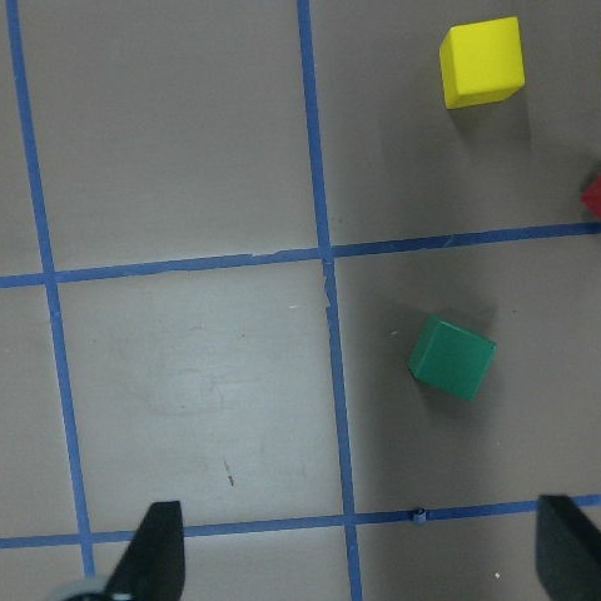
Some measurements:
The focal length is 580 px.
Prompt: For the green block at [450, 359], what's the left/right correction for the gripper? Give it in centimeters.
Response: Right: 9.3 centimeters

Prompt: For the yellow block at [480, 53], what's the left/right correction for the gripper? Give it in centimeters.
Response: Right: 10.9 centimeters

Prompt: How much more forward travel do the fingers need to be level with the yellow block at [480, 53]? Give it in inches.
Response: About 11.4 inches

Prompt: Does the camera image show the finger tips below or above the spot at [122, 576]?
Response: Above

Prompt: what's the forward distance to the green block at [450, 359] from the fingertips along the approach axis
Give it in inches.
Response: About 11.3 inches

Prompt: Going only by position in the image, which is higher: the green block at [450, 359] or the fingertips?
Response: The green block at [450, 359]

